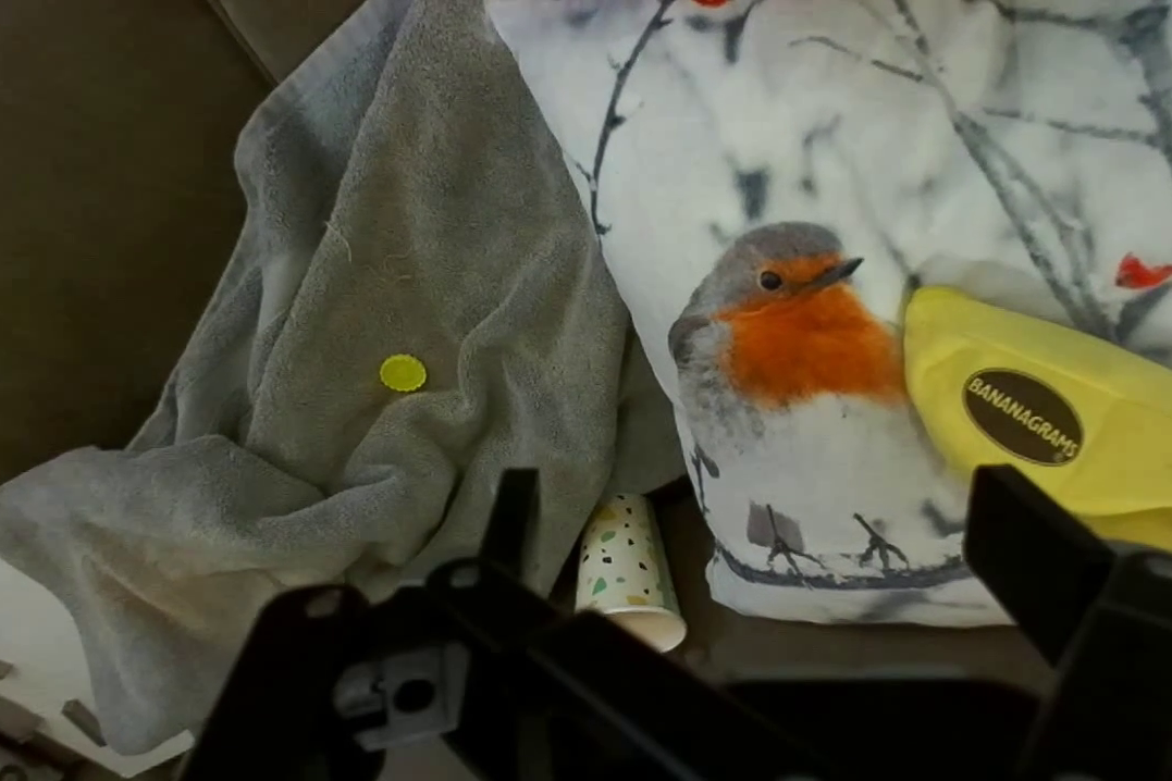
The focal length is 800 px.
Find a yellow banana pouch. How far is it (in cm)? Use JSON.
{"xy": [1114, 423], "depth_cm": 30.9}
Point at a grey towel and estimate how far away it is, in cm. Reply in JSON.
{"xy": [451, 251], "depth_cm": 53.6}
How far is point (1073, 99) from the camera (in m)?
0.308
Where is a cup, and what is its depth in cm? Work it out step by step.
Pixel: (626, 561)
Edge pixels: (575, 592), (667, 566)
Apparent size = sqrt((667 - 575)^2 + (592 - 566)^2) = 96 px
Actual size: about 7.2 cm
Distance = focal length * actual size / apparent size = 800 * 7.2 / 96 = 60.0 cm
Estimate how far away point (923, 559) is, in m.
0.413
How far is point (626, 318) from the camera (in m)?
0.534
